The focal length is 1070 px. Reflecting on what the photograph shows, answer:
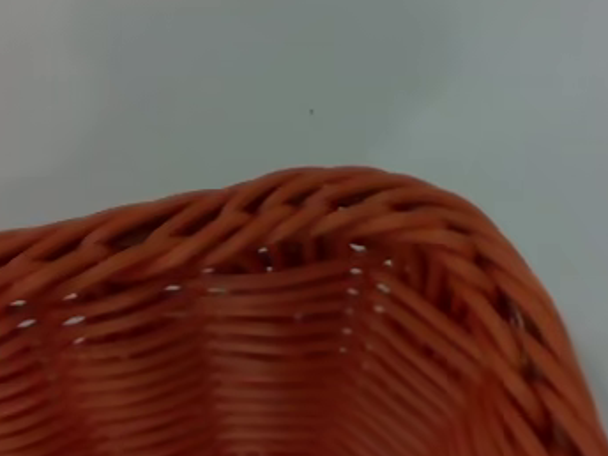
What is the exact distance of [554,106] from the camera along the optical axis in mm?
300

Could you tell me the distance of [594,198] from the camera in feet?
0.944

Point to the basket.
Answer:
(297, 382)

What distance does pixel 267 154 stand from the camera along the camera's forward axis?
0.289 metres

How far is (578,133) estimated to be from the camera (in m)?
0.296
